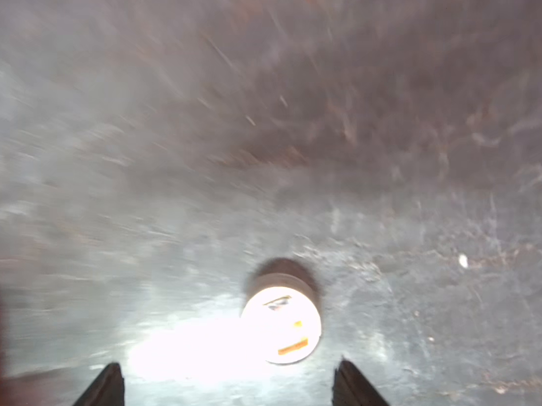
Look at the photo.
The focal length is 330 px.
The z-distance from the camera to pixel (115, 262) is 17.6 centimetres.
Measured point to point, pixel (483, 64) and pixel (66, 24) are 20.5 centimetres apart.
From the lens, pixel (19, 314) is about 18.0 centimetres away.
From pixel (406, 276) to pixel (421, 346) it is 3.5 centimetres.
